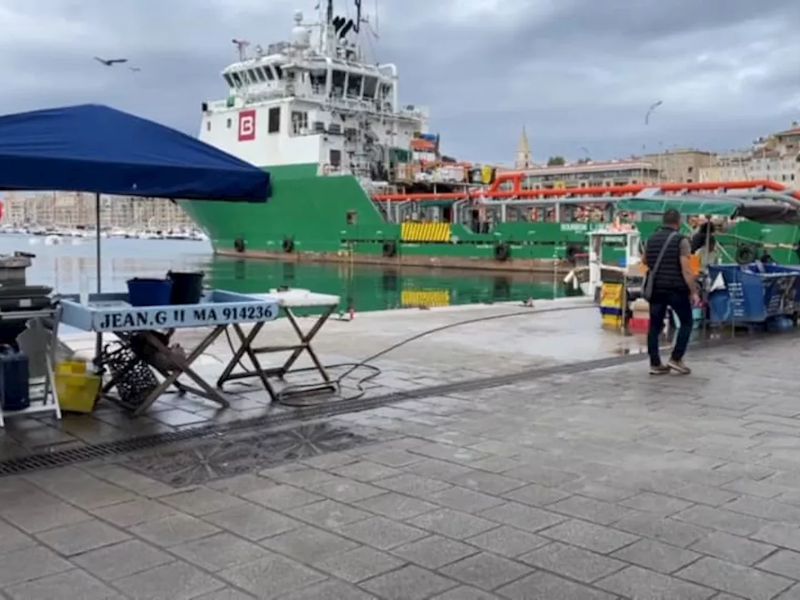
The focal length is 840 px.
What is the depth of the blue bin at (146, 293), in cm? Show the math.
Endpoints: (127, 291), (170, 291)
Physical size ≈ 26.0 cm
Size in the image = 170 − 127 = 43 px
Distance = focal length × physical size / size in the image = 840 × 26.0 / 43 = 507.9 cm
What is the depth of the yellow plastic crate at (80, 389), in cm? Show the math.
Endpoints: (77, 358), (77, 412)
Physical size ≈ 33.5 cm
Size in the image = 412 − 358 = 54 px
Distance = focal length × physical size / size in the image = 840 × 33.5 / 54 = 521.1 cm
